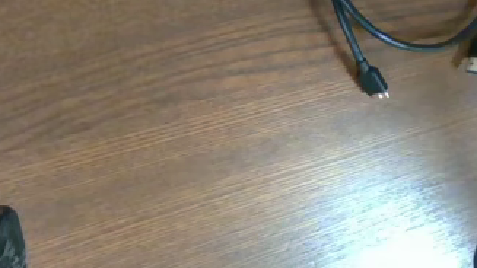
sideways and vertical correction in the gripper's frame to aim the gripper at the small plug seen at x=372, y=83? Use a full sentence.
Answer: To line the gripper up with the small plug seen at x=372, y=83 in its own frame, it should move 3.2 in right and 3.3 in down.
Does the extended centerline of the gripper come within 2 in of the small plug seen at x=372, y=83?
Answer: No.
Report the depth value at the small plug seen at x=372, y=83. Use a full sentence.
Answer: Relative to the camera, the small plug seen at x=372, y=83 sits at a depth of 13.2 in.
